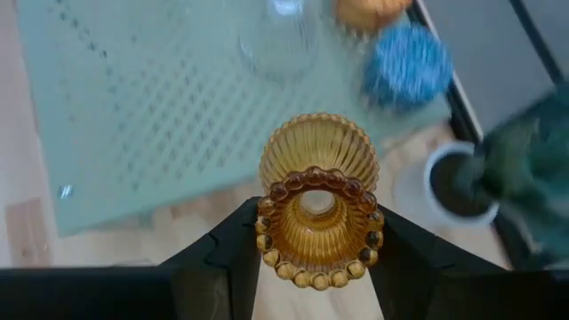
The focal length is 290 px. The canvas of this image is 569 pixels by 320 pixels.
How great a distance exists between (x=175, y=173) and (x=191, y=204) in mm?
151

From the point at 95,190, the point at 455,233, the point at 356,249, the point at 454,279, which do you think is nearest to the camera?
the point at 454,279

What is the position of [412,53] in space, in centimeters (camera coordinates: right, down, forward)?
(9.2, -7.7, 20.8)

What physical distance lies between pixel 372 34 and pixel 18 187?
16.36 inches

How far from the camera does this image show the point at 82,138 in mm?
206

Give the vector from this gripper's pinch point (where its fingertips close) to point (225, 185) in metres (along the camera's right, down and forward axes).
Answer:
(-0.054, 0.000, 0.104)

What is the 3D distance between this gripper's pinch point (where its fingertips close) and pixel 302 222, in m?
0.015

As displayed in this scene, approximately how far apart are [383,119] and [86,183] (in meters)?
0.226

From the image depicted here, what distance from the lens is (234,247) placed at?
6.7 cm

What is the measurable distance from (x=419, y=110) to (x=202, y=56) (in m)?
0.182

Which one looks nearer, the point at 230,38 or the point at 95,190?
the point at 95,190

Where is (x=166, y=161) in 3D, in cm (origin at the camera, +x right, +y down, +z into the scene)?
(-8.6, 0.0, 21.0)

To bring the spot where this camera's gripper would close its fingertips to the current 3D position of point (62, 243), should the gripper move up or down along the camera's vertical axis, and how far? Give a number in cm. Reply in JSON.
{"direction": "down", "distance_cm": 7.5}

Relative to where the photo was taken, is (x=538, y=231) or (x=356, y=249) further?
(x=538, y=231)

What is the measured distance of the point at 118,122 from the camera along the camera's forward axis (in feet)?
0.694

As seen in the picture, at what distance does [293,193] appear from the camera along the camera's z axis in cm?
8.4

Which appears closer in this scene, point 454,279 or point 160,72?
point 454,279

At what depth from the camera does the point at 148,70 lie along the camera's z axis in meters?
0.223

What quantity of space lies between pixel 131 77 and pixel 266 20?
114mm

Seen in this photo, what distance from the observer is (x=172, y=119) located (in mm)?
218

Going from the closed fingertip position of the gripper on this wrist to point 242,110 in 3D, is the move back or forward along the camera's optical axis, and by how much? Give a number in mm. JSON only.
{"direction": "forward", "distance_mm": 117}

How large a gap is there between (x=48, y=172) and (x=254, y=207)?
0.605ft

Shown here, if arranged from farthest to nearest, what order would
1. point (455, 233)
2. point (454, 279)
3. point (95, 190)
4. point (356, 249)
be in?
point (455, 233), point (95, 190), point (356, 249), point (454, 279)

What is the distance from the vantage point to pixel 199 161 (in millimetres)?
213

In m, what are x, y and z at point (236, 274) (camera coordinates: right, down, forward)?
(-0.011, 0.026, 0.065)

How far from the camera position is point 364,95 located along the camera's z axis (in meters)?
0.232

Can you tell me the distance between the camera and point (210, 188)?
21.0 cm
